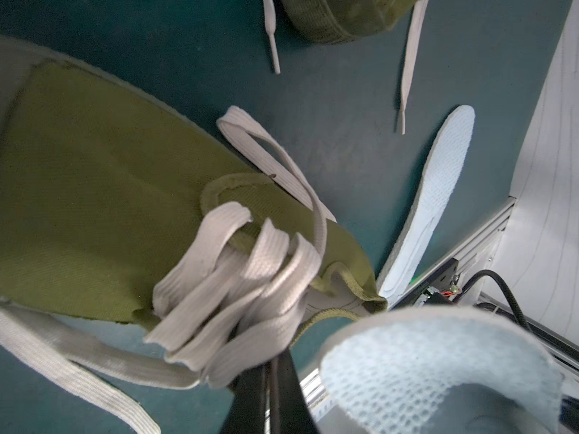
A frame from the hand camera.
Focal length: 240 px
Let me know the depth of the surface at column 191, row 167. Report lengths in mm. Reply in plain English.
The surface at column 191, row 167 sits 116 mm from the camera.
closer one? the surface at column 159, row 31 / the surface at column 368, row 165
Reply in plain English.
Of the surface at column 159, row 31 and the surface at column 368, row 165, the lower depth value goes to the surface at column 159, row 31.
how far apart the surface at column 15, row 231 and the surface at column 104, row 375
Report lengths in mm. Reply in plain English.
The vector from the surface at column 15, row 231 to the surface at column 104, row 375 has a length of 120 mm.
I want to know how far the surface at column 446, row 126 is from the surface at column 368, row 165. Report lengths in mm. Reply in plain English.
The distance of the surface at column 446, row 126 from the surface at column 368, row 165 is about 115 mm.
